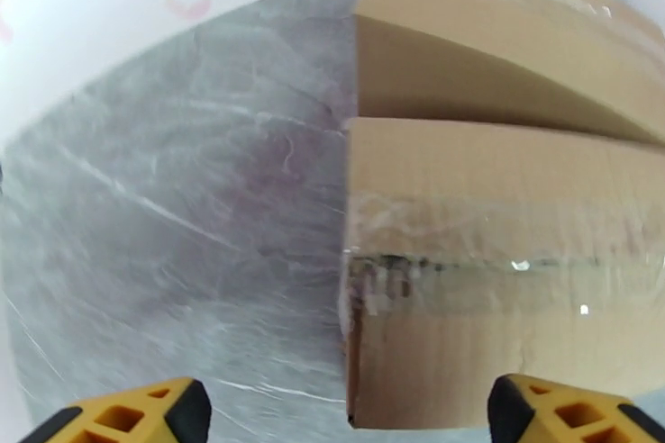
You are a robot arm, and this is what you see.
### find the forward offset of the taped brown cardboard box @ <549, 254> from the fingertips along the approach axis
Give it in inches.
Approximately 2.3 inches.

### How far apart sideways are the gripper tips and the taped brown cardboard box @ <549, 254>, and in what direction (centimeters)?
Right 8.0 centimeters.

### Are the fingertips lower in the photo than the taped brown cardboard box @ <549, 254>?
Yes.

